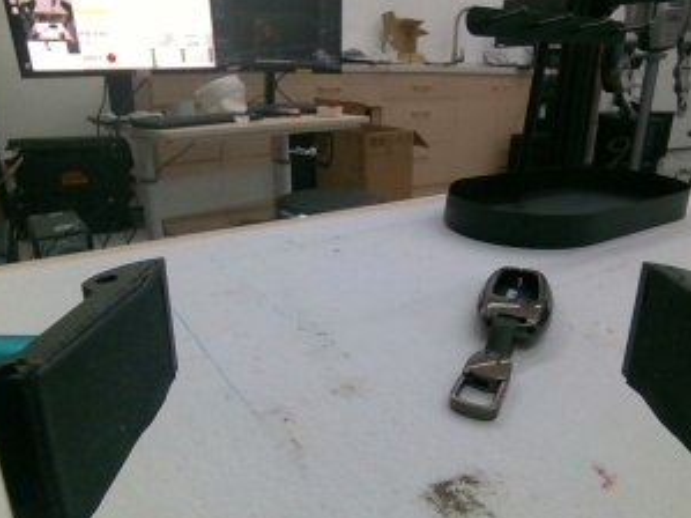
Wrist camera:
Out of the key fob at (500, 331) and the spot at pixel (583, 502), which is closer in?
The spot at pixel (583, 502).
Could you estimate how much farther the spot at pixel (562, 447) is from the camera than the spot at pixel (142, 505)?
Approximately 3 cm.
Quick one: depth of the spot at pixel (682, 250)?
Approximately 42 cm.
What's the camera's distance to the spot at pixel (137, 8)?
Approximately 157 cm.
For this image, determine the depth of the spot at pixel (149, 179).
Approximately 177 cm.
